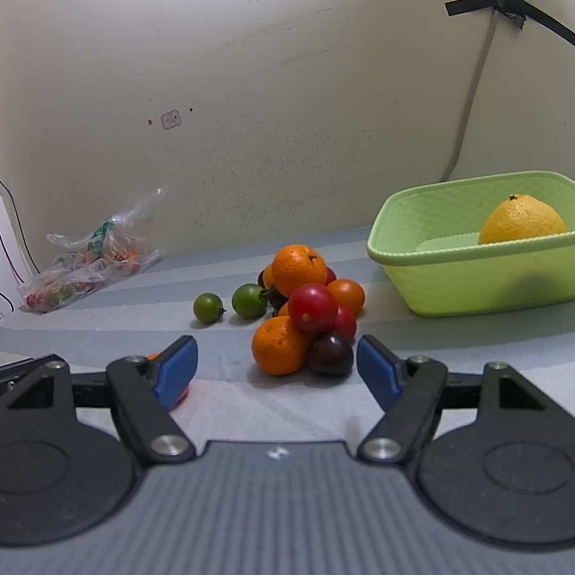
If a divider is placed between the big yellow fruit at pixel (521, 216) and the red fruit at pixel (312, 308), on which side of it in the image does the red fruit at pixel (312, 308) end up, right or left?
left
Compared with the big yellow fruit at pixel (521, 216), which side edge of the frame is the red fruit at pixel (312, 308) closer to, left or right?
left
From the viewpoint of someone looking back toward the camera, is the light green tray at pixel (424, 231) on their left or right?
left
